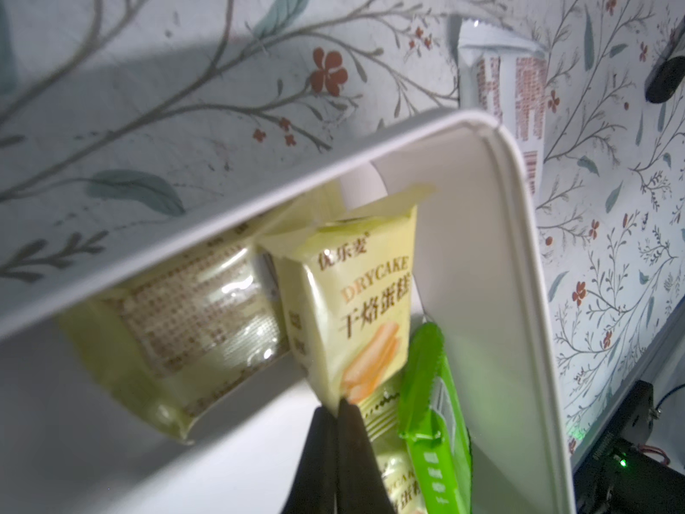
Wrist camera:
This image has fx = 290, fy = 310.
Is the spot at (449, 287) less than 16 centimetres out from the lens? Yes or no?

Yes.

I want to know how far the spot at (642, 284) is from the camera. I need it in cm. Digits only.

28.7

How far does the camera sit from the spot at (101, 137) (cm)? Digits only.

7.5

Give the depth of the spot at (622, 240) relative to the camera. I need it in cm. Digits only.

25.3

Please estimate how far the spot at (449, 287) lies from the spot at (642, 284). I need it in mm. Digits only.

298

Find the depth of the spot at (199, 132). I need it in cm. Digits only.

8.6

